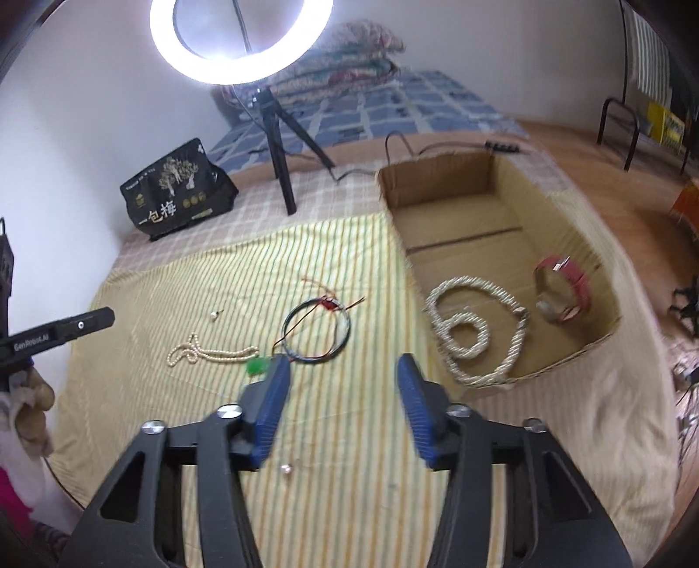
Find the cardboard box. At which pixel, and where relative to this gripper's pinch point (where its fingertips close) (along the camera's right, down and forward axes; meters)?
[437, 184], offset (0.117, -0.171, 0.178)

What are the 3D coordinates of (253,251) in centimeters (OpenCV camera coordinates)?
(-12.3, -5.3, 35.0)

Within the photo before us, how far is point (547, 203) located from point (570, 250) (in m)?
0.056

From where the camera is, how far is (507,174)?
0.866 ft

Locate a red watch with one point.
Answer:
(564, 284)

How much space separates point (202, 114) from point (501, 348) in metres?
1.175

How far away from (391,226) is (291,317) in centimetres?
13.5

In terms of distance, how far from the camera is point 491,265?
0.248 m

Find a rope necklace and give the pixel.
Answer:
(476, 332)

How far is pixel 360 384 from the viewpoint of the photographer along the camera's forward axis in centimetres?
21.7

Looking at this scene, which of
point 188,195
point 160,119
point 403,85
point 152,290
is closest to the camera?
point 152,290

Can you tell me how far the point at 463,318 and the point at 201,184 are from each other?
455mm

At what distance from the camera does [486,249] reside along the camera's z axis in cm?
26.1

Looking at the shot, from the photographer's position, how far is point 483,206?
296 mm

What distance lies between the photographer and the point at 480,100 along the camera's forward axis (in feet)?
2.102

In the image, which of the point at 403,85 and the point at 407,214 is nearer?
the point at 407,214

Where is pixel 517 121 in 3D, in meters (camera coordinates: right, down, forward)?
(1.072, -1.044, 1.160)

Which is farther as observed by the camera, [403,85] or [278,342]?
[403,85]

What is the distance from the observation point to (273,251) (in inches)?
13.43

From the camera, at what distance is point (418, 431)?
0.075 meters
